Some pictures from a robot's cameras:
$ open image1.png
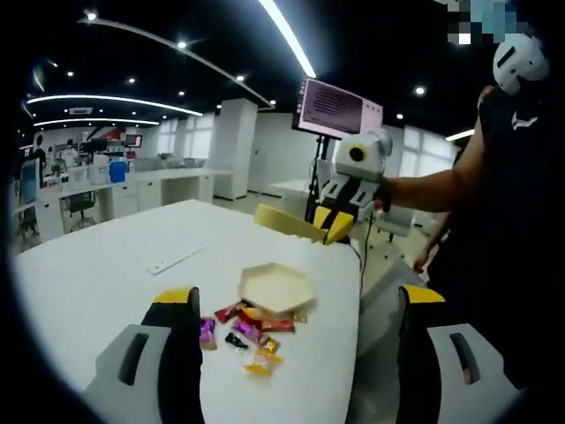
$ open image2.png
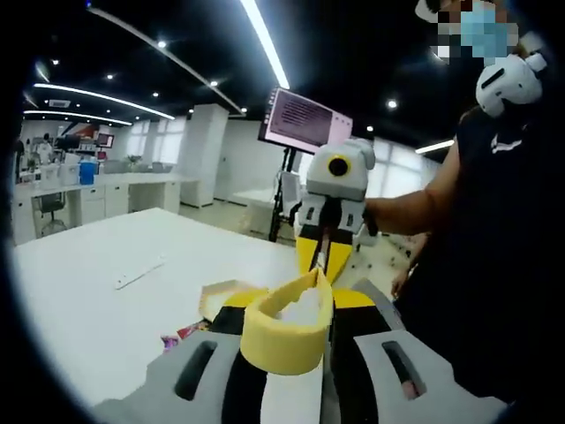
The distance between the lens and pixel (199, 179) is 3.88 meters.
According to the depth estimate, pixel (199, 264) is 0.61 meters from the camera.
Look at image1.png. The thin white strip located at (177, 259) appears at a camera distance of 0.53 meters.
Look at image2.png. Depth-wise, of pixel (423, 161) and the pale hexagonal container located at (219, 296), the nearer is the pale hexagonal container located at (219, 296).
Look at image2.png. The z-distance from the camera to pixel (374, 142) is 4.58 meters.
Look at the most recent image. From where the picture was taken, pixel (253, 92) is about 3.49 meters away.
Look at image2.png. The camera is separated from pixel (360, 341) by 0.06 meters.
